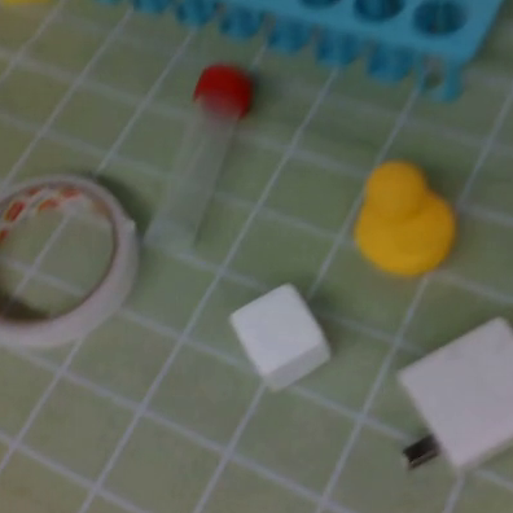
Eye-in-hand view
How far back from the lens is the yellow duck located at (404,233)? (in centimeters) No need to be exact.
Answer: 36 cm
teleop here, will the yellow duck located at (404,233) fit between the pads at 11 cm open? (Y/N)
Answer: Y
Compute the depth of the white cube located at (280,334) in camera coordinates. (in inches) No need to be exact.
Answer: 14 in
